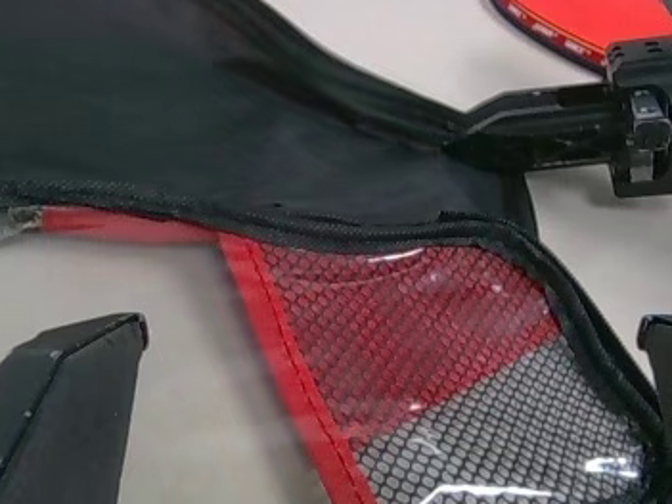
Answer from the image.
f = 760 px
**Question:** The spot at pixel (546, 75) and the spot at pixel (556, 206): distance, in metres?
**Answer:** 0.138 m

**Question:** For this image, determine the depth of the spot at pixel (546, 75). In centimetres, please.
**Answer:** 44.4 cm

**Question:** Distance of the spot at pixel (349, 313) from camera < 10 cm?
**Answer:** no

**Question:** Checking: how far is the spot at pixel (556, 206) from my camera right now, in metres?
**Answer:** 0.337 m

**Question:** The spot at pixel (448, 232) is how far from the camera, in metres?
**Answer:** 0.286 m

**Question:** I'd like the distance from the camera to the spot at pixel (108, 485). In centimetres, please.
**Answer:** 8.7 cm

